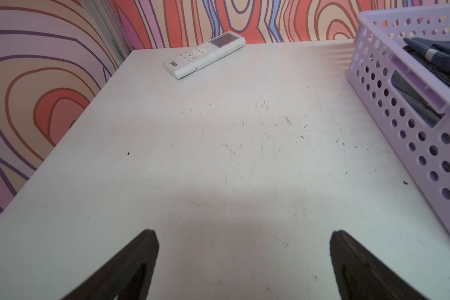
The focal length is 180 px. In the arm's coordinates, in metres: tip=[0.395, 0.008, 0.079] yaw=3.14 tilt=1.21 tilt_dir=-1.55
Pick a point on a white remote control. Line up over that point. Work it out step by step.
White remote control: pixel (204, 54)
Spot straight below the gripper: (247, 267)
Offset right in the picture ≈ -0.071 m
Offset up in the picture ≈ 0.303 m
Picture right, in the arm's axes = (cos(yaw), sin(yaw)) = (cos(3.14), sin(3.14)) = (-1.000, 0.002)
Picture up, in the arm's axes = (-sin(yaw), cos(yaw)) = (-0.002, -1.000)
Move = offset right · picture right + offset up · picture up = -0.071 · (-1.000, 0.002) + 0.303 · (-0.002, -1.000) = (0.070, -0.303) m
Target = tip + move = (0.395, 0.008) + (0.070, -0.303) = (0.465, -0.295) m
Length of the move = √(0.070² + (-0.303)²) = 0.311 m
Already lined up (within 0.02 m)? 0.311 ≥ 0.02, so no
